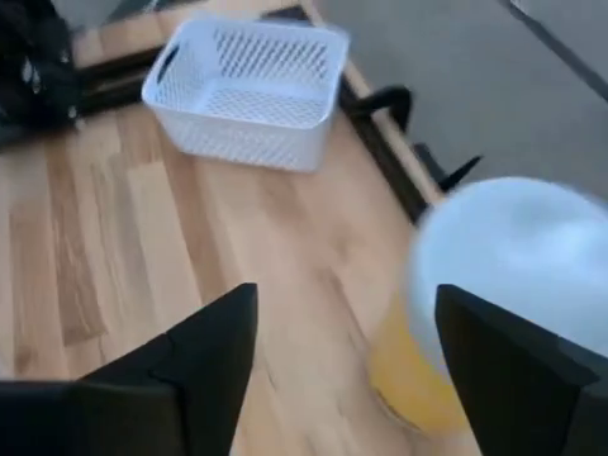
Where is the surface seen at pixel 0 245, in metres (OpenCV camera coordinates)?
(-0.322, 0.018, 0.437)

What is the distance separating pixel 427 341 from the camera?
17.9cm

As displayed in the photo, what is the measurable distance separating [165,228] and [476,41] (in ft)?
6.210

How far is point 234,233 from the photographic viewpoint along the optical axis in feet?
1.412

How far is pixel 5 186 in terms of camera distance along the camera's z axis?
1.558ft

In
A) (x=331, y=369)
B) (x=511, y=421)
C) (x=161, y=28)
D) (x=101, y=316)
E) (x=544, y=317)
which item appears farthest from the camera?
(x=161, y=28)

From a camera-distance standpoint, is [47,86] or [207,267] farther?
[47,86]

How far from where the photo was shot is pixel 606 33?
159.7 cm

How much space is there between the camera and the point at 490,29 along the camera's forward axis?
6.188 feet

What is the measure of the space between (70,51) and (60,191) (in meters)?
0.212

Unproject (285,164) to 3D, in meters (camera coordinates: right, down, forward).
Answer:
(-0.020, -0.070, 0.454)

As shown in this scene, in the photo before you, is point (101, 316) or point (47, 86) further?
point (47, 86)

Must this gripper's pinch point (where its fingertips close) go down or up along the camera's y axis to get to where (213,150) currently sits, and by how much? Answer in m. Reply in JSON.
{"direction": "up", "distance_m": 0.106}

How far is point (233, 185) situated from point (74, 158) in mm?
200

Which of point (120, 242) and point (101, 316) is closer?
point (101, 316)

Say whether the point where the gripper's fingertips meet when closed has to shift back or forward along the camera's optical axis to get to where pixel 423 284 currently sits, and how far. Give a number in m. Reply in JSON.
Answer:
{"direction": "forward", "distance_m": 0.069}

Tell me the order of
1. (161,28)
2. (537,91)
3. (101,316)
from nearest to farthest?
(101,316) < (161,28) < (537,91)

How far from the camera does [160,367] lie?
0.063 meters

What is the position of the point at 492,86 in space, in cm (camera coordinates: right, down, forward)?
(78.7, -59.1, 170.7)

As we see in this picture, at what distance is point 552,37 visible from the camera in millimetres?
1789

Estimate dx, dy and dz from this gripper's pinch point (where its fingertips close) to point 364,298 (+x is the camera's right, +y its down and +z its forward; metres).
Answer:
(0.045, 0.048, 0.281)

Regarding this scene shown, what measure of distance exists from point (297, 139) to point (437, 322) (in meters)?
0.325

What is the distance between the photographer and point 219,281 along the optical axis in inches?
15.94

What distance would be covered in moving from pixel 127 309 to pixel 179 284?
0.053m

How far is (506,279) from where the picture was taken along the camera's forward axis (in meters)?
0.169

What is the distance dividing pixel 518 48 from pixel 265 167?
5.999 ft

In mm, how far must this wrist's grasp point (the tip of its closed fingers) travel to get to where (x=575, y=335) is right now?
108
